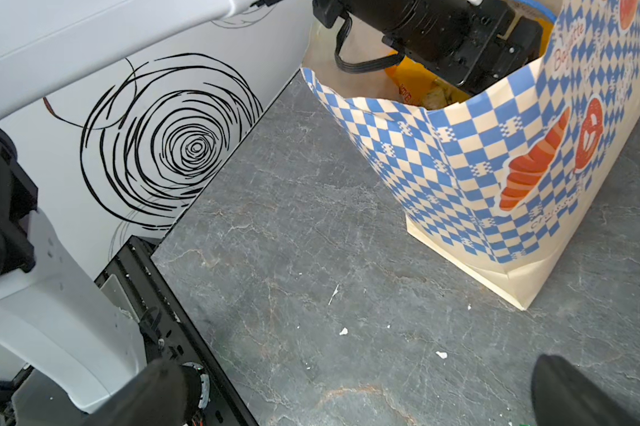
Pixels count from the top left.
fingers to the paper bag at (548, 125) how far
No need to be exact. 18 centimeters
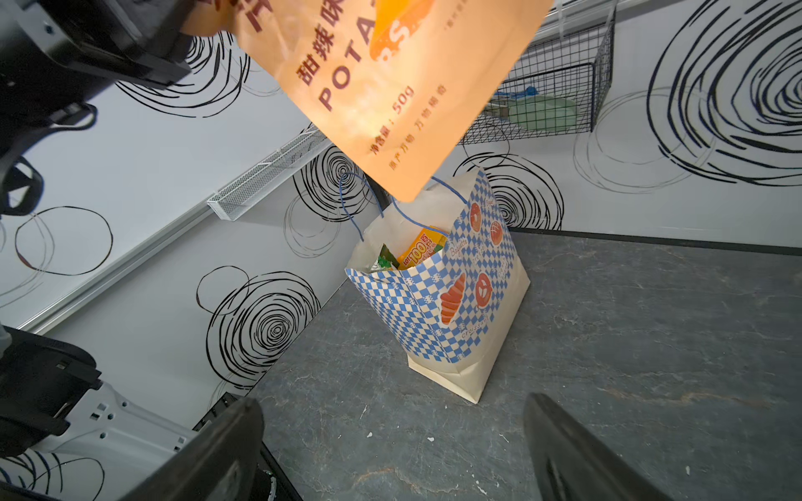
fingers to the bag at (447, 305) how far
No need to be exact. 31 centimeters
